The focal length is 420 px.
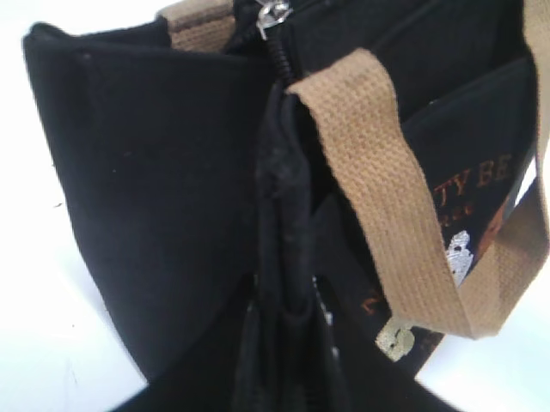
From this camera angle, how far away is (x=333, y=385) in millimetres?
69

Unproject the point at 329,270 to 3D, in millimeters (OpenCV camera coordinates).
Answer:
(16, 23, 128)

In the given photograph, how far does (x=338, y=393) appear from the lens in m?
0.066

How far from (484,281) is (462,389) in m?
0.077

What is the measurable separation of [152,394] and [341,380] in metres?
0.030

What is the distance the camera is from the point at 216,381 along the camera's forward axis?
0.227 feet

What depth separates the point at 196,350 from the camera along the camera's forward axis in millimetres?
79

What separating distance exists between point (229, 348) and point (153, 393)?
0.017m

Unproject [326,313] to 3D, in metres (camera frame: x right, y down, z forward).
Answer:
(0.011, 0.026, 0.093)

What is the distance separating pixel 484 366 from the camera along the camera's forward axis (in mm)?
254

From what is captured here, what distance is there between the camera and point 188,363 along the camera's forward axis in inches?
2.95

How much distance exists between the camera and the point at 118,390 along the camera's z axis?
0.234 m

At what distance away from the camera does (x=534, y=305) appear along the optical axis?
0.276 m
